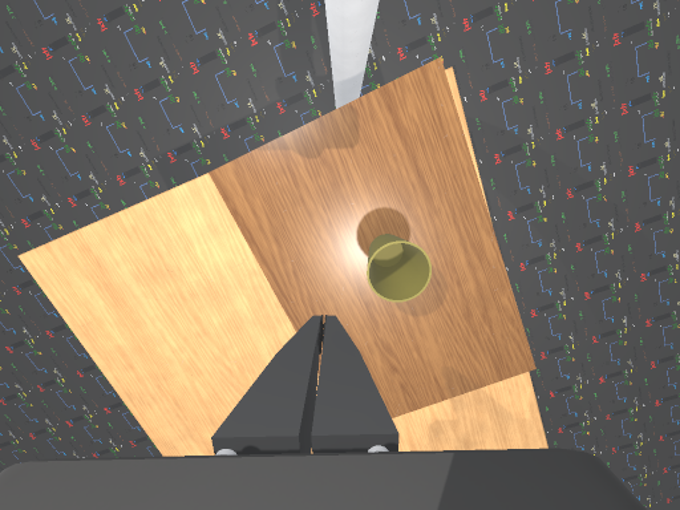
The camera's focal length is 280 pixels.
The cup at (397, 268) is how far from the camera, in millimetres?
Somewhere near 463 millimetres.
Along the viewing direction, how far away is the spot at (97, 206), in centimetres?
The depth is 138.5 centimetres.
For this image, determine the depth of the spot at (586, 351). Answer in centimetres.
Estimated at 157.5 centimetres.
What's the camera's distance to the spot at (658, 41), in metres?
Depth: 1.173 metres.
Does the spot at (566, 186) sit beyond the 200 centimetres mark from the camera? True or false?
false
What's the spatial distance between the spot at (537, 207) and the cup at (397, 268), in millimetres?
About 1279 millimetres, straight-line.
